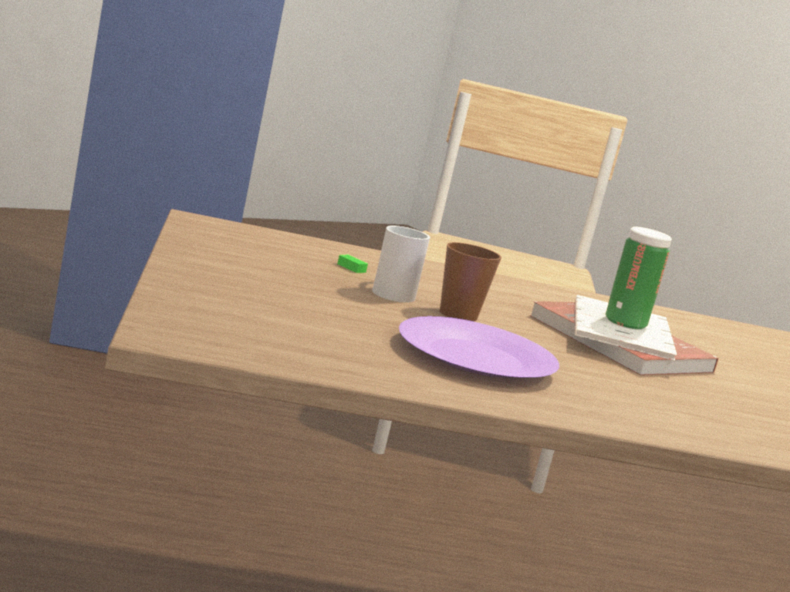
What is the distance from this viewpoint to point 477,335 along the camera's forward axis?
68.46 inches

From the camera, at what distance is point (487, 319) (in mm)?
1871

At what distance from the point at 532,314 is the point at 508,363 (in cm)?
29.6

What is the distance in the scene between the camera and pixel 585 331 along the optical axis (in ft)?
5.904

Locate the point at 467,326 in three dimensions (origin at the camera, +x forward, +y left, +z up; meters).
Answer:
(1.753, -0.105, -0.044)

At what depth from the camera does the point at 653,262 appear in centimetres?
183.9

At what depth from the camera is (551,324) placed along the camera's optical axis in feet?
6.268

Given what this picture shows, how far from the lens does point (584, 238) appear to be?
10.026 feet

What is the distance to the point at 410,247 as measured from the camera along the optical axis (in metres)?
1.832

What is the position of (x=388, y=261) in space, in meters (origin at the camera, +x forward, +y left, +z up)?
(1.844, 0.010, 0.052)

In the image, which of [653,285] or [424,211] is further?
[424,211]

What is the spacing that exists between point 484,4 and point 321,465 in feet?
9.409

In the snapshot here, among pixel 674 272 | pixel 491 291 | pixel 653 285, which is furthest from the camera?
pixel 674 272

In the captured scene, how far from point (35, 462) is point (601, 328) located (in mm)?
1205

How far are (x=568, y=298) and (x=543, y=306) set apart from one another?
205mm

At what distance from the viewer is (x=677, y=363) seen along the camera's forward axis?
1.809m

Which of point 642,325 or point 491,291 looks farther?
point 491,291
